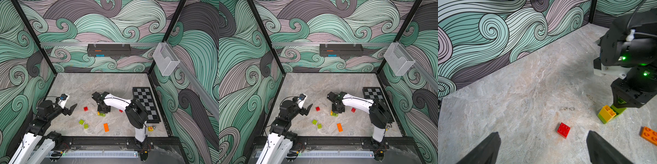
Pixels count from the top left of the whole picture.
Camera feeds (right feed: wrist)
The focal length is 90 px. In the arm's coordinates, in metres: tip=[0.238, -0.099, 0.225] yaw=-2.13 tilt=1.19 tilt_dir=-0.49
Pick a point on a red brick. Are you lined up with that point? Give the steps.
Red brick: pixel (563, 130)
Spot straight below the gripper: (555, 156)
Gap right in the image ≈ 0.032 m
Gap up in the image ≈ 0.061 m
Image right, in the arm's axes = (cos(yaw), sin(yaw)) = (cos(-2.13), sin(-2.13)) = (-0.531, -0.848)
Image up, in the arm's axes = (-sin(yaw), cos(yaw)) = (0.848, -0.531)
Move = gap right · image right + gap up · image up = 0.032 · (-0.531, -0.848) + 0.061 · (0.848, -0.531) = (0.035, -0.060) m
Target = tip + move = (0.238, -0.099) + (0.035, -0.060) = (0.273, -0.159) m
Distance to move = √(0.035² + (-0.060)²) = 0.069 m
Lined up (within 0.02 m)? 0.069 ≥ 0.02, so no
